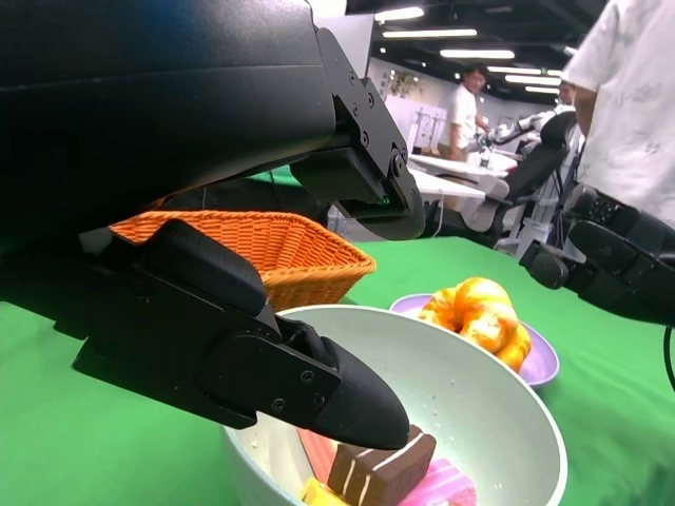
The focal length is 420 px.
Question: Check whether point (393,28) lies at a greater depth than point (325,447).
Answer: Yes.

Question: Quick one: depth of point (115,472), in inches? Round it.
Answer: ~10 inches.

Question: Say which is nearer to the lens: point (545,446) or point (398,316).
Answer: Point (545,446).

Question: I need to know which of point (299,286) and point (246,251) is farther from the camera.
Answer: Point (246,251).

